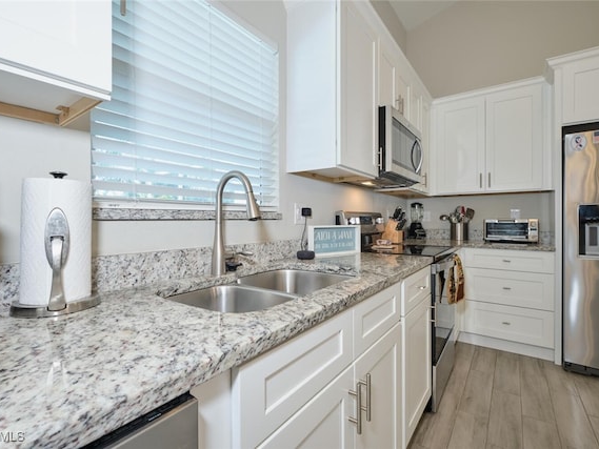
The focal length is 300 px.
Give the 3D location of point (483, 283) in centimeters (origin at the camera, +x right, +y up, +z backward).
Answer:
(163, -52, -269)

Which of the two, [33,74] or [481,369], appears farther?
[481,369]

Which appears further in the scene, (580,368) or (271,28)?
(580,368)

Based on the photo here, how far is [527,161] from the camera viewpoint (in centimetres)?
275

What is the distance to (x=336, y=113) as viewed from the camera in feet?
4.99

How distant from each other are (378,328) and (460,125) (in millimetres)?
2724

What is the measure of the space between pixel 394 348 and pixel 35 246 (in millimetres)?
1262

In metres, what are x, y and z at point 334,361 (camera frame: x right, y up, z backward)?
(0.10, -0.39, -0.84)

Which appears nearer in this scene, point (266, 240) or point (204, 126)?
point (204, 126)

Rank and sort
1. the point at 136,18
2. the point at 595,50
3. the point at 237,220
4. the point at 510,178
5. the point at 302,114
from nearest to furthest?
the point at 136,18 < the point at 237,220 < the point at 302,114 < the point at 595,50 < the point at 510,178

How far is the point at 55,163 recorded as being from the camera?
815 millimetres

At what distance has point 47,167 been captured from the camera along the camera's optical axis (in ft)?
2.62

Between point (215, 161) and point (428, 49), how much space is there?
341 centimetres

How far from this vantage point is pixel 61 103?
716mm

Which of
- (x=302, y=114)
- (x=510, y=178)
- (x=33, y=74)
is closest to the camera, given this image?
(x=33, y=74)

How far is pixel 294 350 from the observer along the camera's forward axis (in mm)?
684

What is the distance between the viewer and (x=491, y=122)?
9.52ft

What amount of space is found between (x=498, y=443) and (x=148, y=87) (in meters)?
2.30

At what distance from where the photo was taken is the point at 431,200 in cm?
353

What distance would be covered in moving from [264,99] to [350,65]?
489 mm

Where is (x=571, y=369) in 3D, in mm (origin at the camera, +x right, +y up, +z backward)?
(1976, -1061, -2233)

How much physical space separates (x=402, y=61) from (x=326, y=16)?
39.0 inches

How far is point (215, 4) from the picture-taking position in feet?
4.20
